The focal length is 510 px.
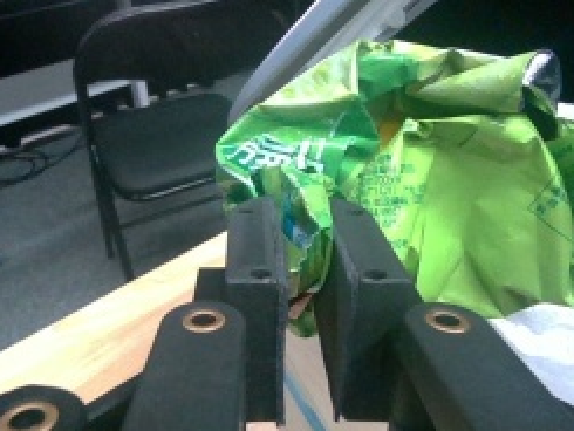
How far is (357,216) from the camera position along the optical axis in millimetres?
100

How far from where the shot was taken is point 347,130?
0.463 ft

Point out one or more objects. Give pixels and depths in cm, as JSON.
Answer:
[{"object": "crumpled green wrapper", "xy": [453, 179], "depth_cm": 14.4}]

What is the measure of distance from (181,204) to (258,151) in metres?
1.58

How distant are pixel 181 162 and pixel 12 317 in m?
0.68

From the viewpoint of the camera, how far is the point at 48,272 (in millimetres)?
1440

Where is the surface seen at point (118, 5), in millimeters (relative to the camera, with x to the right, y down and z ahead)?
(-576, -714, 1700)

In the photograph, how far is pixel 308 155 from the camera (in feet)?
0.43

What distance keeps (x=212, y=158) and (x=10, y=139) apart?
130.4 cm

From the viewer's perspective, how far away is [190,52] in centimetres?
94.8

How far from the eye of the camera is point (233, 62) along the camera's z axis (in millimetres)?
1029

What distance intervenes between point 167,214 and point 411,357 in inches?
63.02

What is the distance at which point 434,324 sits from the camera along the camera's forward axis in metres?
0.07

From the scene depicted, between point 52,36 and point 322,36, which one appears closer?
point 322,36

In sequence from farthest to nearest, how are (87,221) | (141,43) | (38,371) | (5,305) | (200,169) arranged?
1. (87,221)
2. (5,305)
3. (200,169)
4. (141,43)
5. (38,371)

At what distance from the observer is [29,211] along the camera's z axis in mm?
1677

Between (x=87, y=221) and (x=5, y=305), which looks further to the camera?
(x=87, y=221)

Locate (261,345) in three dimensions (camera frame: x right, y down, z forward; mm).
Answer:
(-4, 21, 81)
